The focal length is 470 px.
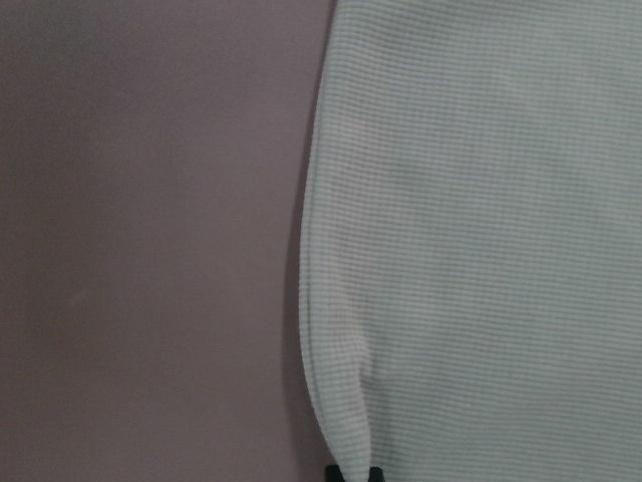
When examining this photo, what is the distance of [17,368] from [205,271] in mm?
72

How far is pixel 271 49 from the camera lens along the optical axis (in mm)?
163

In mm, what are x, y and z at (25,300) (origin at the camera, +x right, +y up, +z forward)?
(-102, -20, 161)

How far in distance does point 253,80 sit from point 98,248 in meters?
0.08

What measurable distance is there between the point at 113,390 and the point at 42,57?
0.388 feet

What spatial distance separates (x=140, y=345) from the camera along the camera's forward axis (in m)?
0.16

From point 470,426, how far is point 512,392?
0.72 inches

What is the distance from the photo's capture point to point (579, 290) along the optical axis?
164 millimetres

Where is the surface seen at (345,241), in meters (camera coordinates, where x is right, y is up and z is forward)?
(0.008, 0.001, 0.163)

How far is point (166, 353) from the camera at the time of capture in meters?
0.16

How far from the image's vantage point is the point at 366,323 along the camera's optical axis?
0.534 ft

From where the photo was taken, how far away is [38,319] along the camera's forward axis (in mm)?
161

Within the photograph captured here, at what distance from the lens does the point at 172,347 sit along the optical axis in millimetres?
161

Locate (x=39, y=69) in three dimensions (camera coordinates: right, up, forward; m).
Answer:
(-0.098, 0.061, 0.162)

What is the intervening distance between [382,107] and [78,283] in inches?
4.85

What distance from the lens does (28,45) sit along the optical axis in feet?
0.53

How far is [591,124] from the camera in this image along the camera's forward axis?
165 millimetres

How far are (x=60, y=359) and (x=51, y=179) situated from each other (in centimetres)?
6.3
